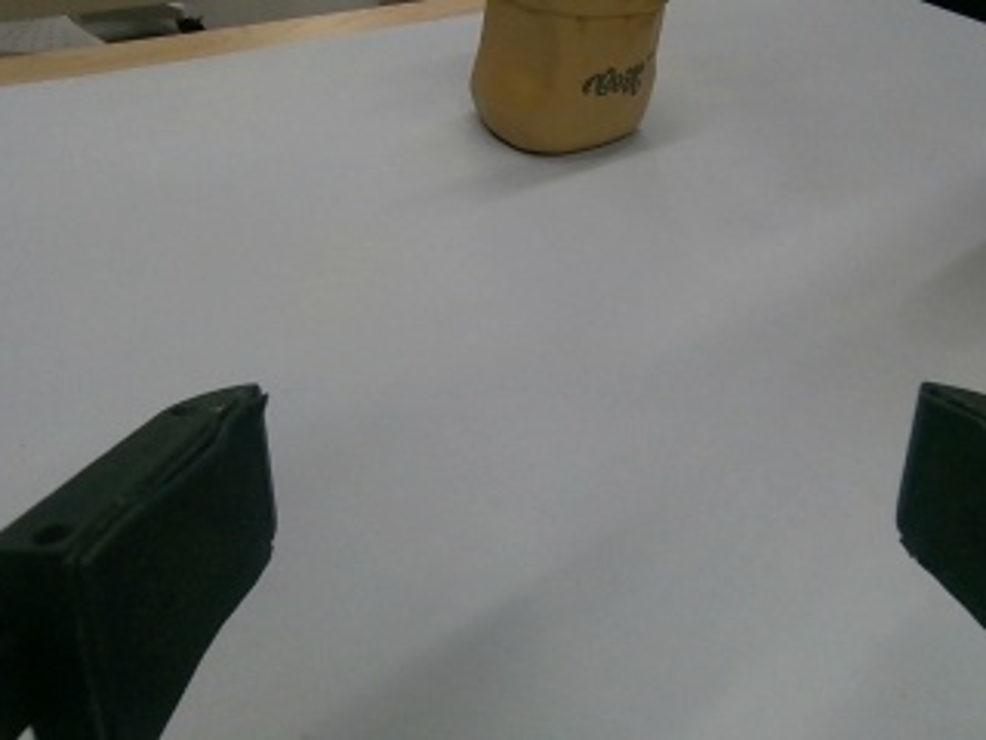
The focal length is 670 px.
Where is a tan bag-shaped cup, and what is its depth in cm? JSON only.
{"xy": [562, 84], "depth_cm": 27.8}
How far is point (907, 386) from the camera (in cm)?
21.6
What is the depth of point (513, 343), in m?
0.215
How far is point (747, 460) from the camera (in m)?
0.189
